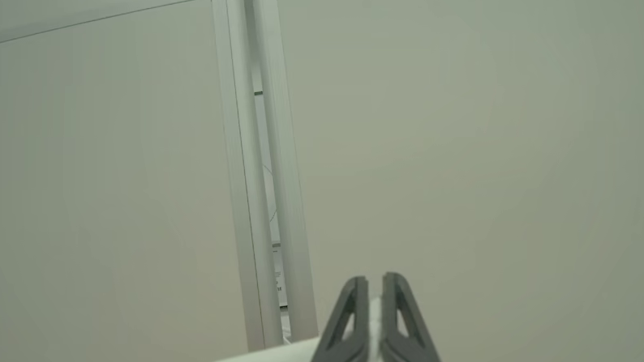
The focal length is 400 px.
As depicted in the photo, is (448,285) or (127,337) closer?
(448,285)

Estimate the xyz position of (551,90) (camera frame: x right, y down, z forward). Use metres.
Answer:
(0.244, -0.098, 0.424)

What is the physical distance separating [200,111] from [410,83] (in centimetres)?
23.8

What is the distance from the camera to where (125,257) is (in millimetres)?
473

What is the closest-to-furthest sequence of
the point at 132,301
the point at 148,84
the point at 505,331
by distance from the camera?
the point at 505,331 < the point at 132,301 < the point at 148,84

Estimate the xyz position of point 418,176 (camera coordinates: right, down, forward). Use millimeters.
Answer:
(104, -5, 432)

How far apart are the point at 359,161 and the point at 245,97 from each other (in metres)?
0.15

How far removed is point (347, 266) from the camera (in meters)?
0.42

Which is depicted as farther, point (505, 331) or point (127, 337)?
point (127, 337)

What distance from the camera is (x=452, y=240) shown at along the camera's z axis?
0.41m

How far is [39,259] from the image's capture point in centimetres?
49.7

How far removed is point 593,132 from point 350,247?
0.925ft

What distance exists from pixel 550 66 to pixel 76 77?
1.806ft

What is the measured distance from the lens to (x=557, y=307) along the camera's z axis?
0.36 metres

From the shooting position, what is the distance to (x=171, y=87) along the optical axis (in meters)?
0.51

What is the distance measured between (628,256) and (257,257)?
385 millimetres

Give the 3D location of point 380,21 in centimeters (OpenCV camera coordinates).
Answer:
(6.8, -17.9, 48.8)

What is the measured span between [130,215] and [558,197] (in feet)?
1.54

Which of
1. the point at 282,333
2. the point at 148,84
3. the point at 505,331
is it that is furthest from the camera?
the point at 148,84

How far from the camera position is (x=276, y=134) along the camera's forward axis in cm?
47.1

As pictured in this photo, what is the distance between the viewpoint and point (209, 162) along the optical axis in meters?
0.48

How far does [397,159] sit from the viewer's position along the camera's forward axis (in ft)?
1.45
